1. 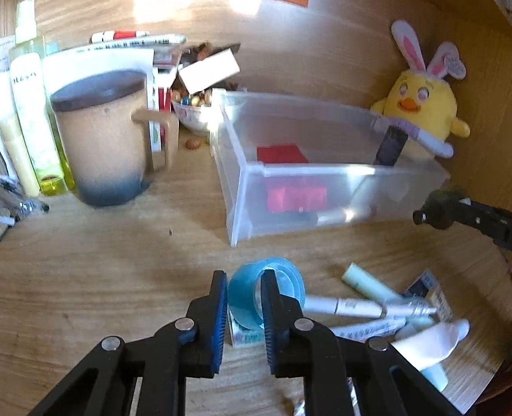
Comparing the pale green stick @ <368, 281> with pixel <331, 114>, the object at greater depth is pixel <331, 114>.
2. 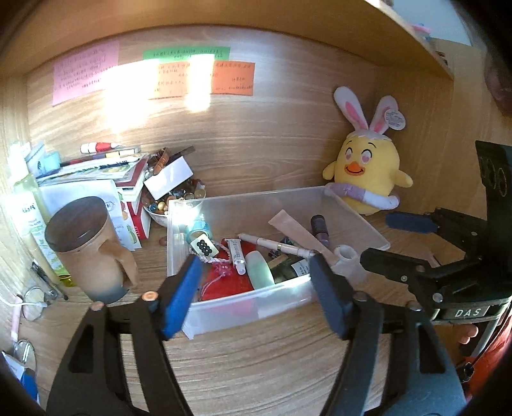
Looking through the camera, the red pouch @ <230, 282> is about 20.8 cm away.
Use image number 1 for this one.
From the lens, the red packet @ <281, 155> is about 29.1 cm away.
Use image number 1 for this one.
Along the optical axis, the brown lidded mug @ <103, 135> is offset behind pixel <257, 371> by 2.4 cm.
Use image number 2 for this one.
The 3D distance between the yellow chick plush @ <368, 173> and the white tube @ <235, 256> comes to 28.3 cm.
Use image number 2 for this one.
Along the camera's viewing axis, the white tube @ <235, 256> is 23.8 cm out.
